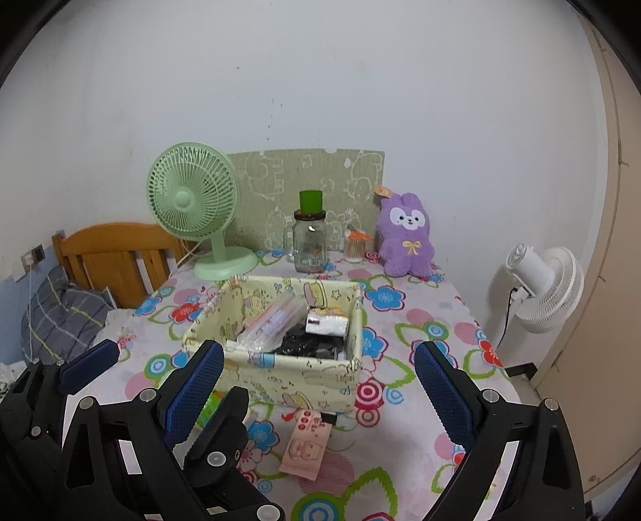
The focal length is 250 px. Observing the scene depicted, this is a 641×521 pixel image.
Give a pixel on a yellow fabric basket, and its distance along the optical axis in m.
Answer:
(289, 373), 0.232 m

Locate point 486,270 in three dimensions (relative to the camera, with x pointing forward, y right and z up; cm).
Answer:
(69.4, 56.8, 1.5)

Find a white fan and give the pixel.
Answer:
[540, 288]

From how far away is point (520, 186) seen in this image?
1.806 feet

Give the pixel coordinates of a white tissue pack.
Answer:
(327, 323)

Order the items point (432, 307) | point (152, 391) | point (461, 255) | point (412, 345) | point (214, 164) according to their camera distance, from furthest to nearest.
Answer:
1. point (461, 255)
2. point (432, 307)
3. point (214, 164)
4. point (412, 345)
5. point (152, 391)

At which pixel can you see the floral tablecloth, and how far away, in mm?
(420, 320), 413 mm

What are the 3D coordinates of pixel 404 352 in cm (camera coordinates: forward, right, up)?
(34.9, 13.2, -11.8)

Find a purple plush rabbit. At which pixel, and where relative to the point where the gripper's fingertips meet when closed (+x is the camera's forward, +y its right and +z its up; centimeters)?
(404, 240), offset (41.0, 19.6, 11.5)

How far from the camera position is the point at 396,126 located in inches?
20.76

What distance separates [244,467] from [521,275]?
75.9cm

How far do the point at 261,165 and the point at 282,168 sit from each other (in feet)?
0.196

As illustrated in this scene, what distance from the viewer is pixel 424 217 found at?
560 mm

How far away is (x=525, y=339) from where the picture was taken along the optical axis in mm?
851

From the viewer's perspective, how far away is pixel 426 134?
1.735ft

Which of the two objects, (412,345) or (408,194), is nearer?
(412,345)

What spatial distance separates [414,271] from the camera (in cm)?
54.6

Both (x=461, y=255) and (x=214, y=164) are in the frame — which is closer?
(x=214, y=164)

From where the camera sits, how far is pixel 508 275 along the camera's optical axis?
2.282 feet

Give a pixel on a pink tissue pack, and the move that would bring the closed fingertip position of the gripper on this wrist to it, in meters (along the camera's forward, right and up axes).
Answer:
[306,447], offset (0.085, -0.014, -0.146)

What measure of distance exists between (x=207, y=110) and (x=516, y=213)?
3.239 ft

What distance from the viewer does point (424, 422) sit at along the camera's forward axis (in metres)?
0.240

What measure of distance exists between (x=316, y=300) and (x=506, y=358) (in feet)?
3.764
